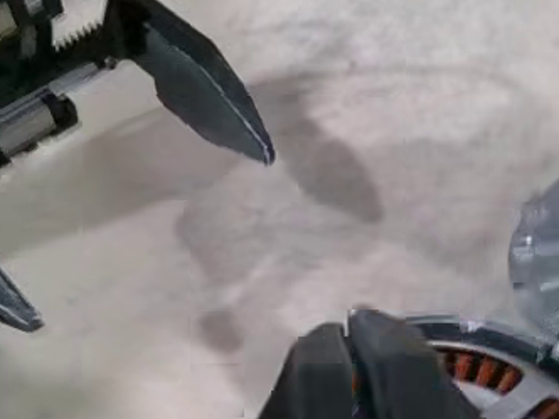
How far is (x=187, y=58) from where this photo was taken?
0.223 metres

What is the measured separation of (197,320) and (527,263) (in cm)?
12.6

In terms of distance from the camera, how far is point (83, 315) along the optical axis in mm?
271

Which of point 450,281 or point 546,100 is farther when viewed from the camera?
point 546,100

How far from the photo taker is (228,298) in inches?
10.06

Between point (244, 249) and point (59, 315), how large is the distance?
8.2 cm

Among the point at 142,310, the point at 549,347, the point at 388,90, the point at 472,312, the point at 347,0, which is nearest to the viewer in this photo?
the point at 549,347

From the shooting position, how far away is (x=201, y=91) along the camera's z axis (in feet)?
0.746

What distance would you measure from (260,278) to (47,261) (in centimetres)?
10.6

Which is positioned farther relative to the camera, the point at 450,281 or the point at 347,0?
the point at 347,0

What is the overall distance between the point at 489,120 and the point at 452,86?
0.100 ft

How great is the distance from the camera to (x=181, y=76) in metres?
0.231

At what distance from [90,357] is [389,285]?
118 millimetres

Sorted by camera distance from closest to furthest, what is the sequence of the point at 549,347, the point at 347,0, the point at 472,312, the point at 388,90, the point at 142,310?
the point at 549,347, the point at 472,312, the point at 142,310, the point at 388,90, the point at 347,0

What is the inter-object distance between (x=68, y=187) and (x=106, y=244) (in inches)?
2.10

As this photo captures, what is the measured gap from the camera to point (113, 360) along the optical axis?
251 mm

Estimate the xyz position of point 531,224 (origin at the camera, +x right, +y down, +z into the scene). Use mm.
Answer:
(70, 4, 186)

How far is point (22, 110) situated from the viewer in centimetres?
22.0

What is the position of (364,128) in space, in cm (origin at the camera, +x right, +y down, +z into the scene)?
(3.8, -3.6, 30.3)

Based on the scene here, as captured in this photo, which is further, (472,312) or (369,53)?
(369,53)

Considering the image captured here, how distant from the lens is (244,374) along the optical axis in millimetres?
230

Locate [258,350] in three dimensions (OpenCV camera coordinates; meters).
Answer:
(-0.008, 0.051, 0.235)

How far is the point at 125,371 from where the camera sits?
246mm
